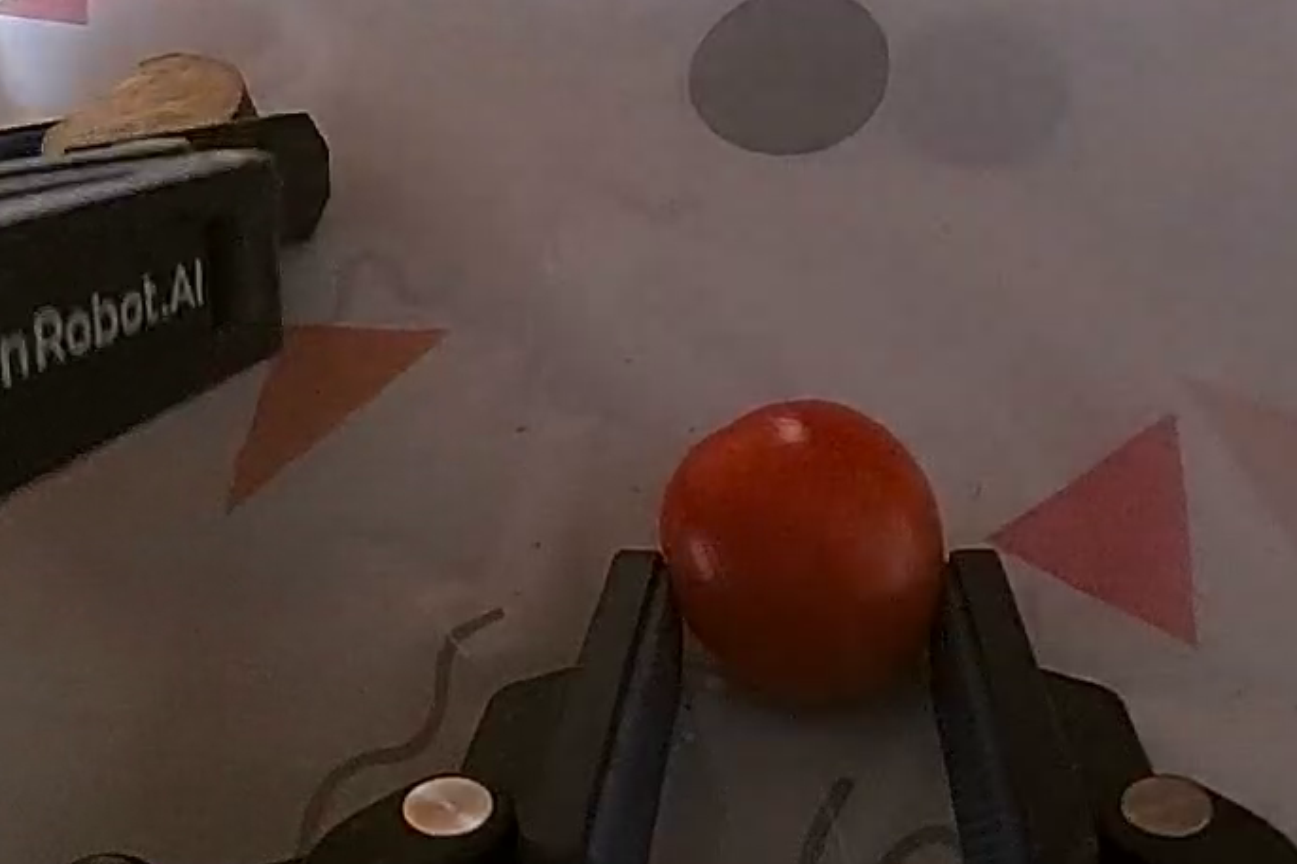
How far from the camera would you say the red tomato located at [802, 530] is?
4.3 inches.
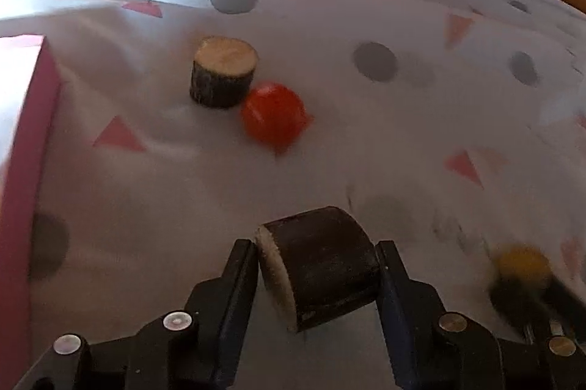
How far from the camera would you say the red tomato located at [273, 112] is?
6.7 inches.
